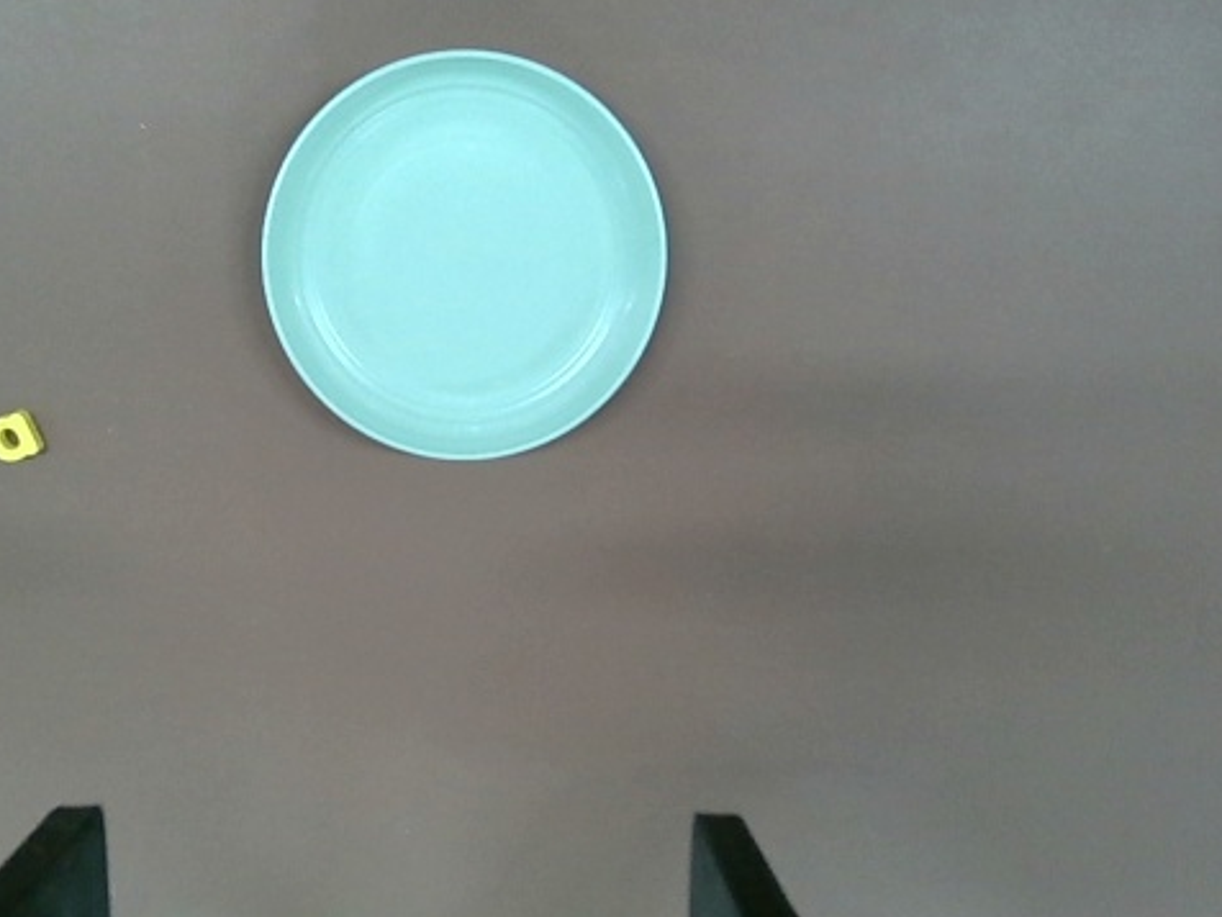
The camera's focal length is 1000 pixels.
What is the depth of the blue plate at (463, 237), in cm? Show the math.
True size ≈ 19.8 cm
Opposite edges: (464, 52), (464, 458)
Apparent size = 458 − 52 = 406 px
Depth = focal length × true size / apparent size = 1000 × 19.8 / 406 = 48.8 cm
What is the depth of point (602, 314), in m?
0.51
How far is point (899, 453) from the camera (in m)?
0.55
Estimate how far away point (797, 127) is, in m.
0.50
